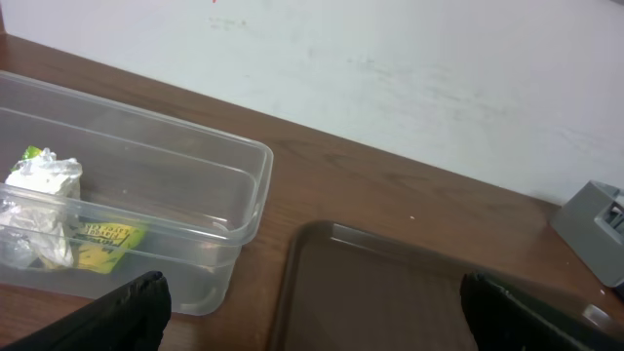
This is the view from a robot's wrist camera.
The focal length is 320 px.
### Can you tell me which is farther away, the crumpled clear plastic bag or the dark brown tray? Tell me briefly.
Farther: the dark brown tray

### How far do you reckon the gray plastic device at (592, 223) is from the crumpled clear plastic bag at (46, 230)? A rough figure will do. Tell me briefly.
roughly 70 cm

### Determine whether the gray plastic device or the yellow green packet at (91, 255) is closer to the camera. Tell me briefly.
the yellow green packet

